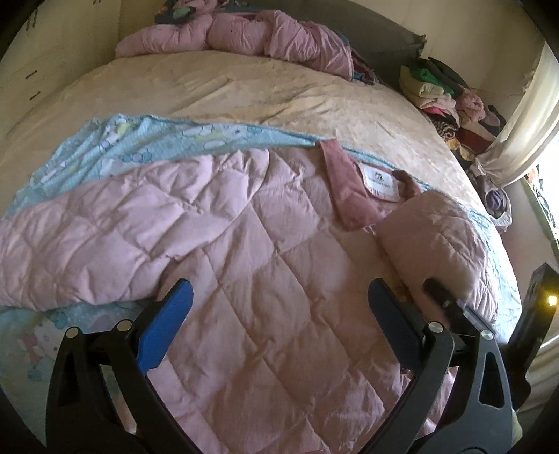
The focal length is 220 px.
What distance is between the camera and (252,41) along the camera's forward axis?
2.600 feet

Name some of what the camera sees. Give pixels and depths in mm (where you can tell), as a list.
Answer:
- light blue cartoon blanket (157, 140): 311 mm
- pink quilted jacket (245, 244): 209 mm
- cream bed sheet (245, 87): 538 mm
- curtain (524, 122)

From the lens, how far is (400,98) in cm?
109.5

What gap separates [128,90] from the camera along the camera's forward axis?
0.449 meters

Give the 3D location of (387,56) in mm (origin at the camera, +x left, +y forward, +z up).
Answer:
(-870, 1159, 1334)

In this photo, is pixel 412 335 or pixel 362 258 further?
pixel 362 258

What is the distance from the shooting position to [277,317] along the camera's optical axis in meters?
0.177

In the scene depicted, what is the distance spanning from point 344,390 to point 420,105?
1635 mm

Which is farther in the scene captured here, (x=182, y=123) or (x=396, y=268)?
(x=182, y=123)

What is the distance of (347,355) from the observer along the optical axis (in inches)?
6.56

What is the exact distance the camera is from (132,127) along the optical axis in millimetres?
319

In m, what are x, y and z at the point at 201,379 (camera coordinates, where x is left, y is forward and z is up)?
(0.061, 0.127, -0.122)

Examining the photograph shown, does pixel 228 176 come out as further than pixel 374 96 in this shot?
No

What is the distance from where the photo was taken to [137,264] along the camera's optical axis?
0.155 m

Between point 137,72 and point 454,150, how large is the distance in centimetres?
194.5

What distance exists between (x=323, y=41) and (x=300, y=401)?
1244 millimetres

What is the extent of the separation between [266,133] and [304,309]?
30.8 centimetres

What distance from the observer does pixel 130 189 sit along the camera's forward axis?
0.641 feet
